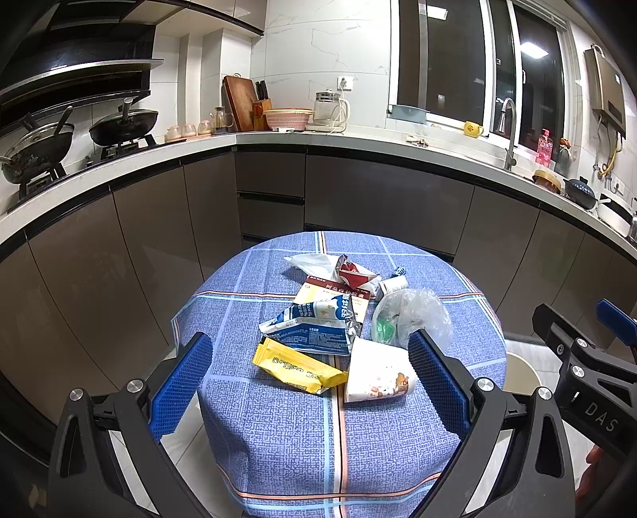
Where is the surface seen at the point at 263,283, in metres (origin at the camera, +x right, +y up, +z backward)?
(-0.090, -0.030, -0.444)

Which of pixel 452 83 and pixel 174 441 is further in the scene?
pixel 452 83

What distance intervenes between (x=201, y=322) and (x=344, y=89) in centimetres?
145.7

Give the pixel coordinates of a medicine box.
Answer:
[329, 294]

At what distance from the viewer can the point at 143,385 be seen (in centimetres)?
6.4

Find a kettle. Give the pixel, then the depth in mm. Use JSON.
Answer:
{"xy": [329, 108], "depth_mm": 1140}

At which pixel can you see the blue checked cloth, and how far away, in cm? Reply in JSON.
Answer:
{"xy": [279, 430], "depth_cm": 21.8}

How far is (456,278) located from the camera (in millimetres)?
474

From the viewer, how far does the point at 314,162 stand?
36.41 inches

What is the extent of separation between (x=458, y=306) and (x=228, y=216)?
40.73 inches

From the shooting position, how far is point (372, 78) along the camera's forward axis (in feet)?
3.56

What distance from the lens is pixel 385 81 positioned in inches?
42.21

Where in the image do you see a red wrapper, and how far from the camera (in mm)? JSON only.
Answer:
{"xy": [354, 275], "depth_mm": 368}

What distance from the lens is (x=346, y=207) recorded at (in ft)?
3.21

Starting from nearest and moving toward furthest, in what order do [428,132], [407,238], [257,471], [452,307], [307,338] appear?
1. [257,471]
2. [307,338]
3. [452,307]
4. [407,238]
5. [428,132]

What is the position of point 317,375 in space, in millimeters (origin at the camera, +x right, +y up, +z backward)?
(6, -130, -274)

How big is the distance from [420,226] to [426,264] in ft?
1.47

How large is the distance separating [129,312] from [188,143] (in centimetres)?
63.5

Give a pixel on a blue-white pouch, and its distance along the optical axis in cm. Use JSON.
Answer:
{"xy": [315, 327], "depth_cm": 30.2}

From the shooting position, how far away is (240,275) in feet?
1.51

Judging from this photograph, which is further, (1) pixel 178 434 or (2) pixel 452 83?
(2) pixel 452 83

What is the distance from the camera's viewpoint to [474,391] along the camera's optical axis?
6.3cm

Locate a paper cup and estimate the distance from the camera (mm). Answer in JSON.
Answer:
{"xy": [378, 377], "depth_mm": 245}
